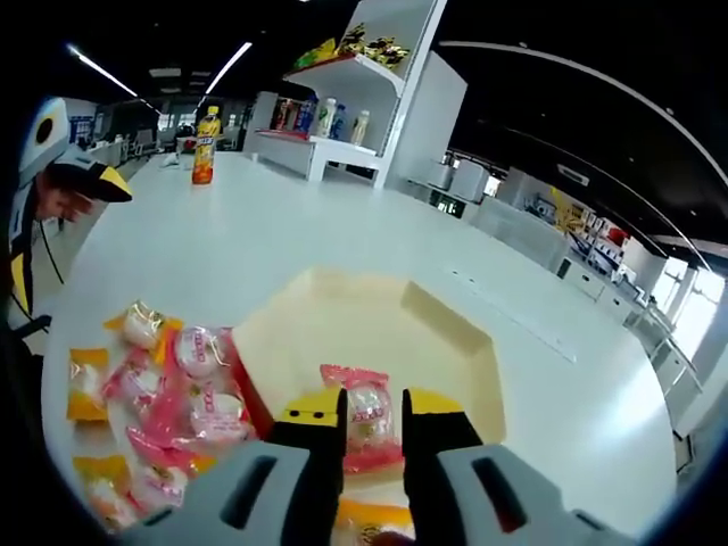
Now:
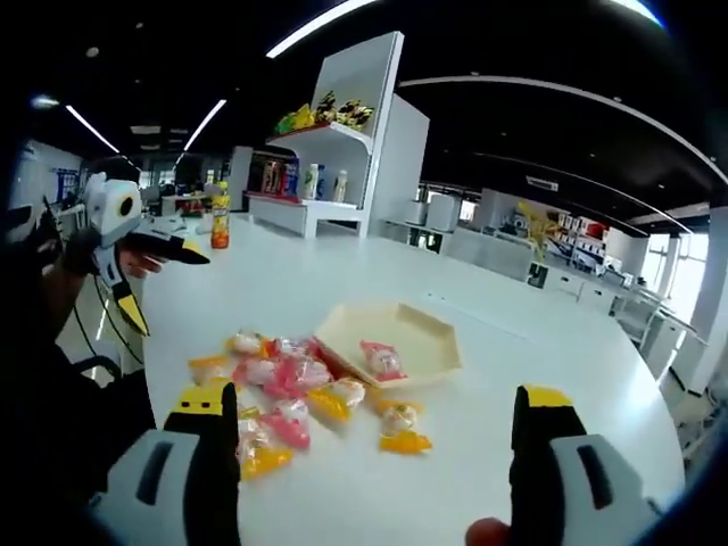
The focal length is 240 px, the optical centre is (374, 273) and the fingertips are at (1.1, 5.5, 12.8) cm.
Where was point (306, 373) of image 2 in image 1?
[197, 422]
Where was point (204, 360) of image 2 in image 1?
[83, 350]
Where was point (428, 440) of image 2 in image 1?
out of view
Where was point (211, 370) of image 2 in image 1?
[77, 374]
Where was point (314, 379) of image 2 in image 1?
[210, 436]
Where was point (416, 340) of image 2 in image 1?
[430, 350]
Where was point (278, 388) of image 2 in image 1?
[145, 439]
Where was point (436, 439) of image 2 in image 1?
out of view
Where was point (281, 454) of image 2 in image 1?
out of view
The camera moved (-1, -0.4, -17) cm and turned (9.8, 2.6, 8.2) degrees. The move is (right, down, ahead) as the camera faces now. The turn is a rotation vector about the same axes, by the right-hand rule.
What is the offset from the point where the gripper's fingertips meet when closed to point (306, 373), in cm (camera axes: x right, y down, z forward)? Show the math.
Same point in image 1: (197, 422)
Lens distortion: too large to triangulate
Depth by eye ≈ 23.0 cm
Right of the camera ≈ -7.2 cm
Down from the camera ≈ 10.6 cm
From the fingertips = (right, down, depth) - fingertips = (-7.2, 10.6, 23.0) - (1.1, 5.5, 12.8) = (-8.3, 5.1, 10.2) cm
Between the fingers? no
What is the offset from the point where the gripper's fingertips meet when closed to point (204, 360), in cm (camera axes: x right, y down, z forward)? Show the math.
Same point in image 1: (83, 350)
Lens distortion: too large to triangulate
Depth by eye ≈ 20.8 cm
Right of the camera ≈ -19.3 cm
Down from the camera ≈ 9.8 cm
From the fingertips = (right, down, depth) - fingertips = (-19.3, 9.8, 20.8) - (1.1, 5.5, 12.8) = (-20.4, 4.3, 8.0) cm
Between the fingers? no
